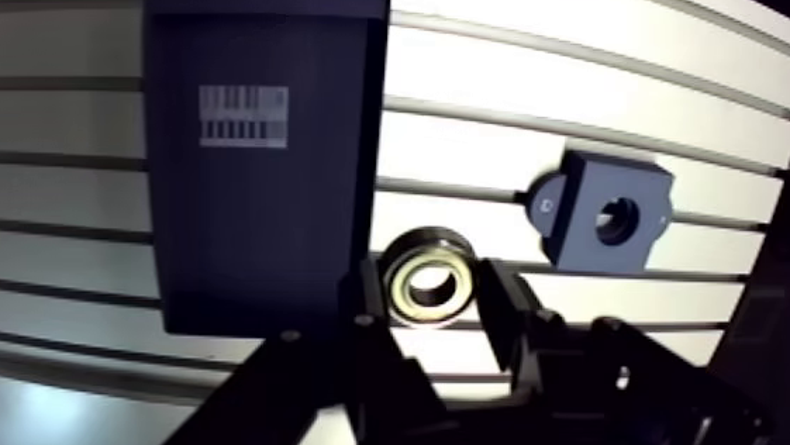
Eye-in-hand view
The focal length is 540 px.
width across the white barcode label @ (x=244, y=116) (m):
0.036
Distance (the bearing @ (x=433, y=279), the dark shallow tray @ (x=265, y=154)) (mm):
161
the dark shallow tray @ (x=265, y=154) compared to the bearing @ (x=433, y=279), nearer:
bearing
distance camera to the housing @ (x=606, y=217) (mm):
343
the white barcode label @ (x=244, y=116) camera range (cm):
29.8
